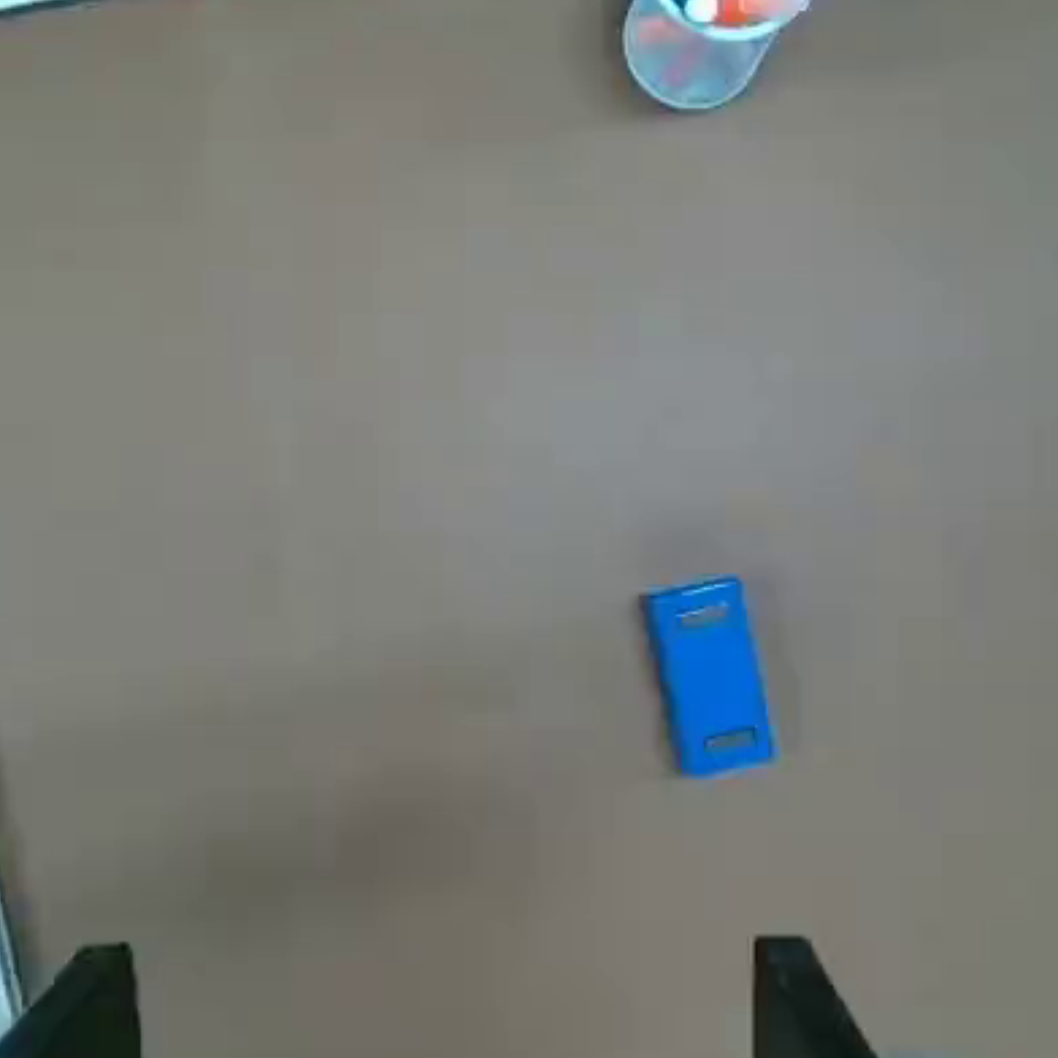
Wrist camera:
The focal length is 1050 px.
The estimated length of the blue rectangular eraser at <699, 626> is 0.108 metres.
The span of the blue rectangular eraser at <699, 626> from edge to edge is 0.052 metres.
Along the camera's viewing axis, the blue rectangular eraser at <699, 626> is 0.595 metres out.
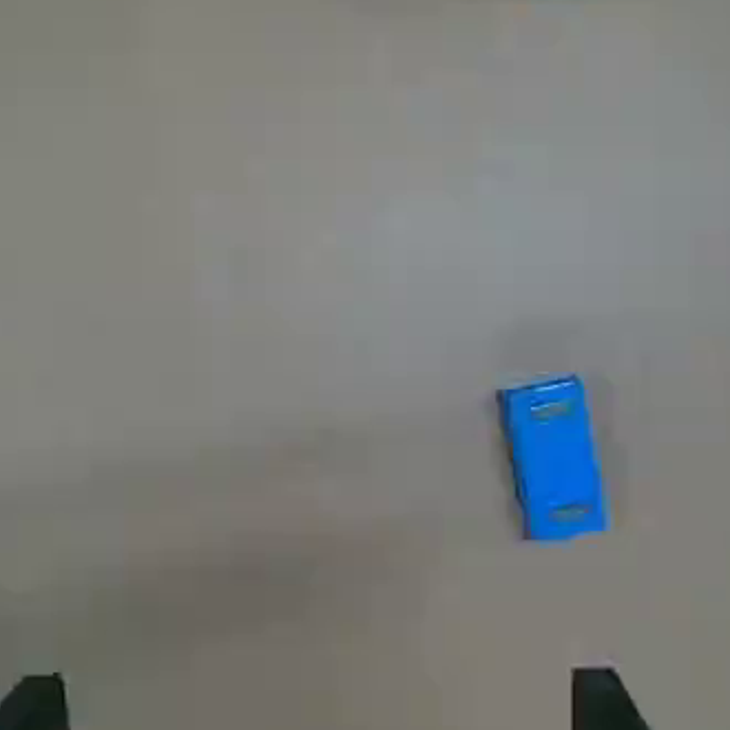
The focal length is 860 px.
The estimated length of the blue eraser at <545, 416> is 0.108 metres.
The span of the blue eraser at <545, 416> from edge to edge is 0.056 metres.
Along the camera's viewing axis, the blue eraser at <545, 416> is 0.585 metres out.
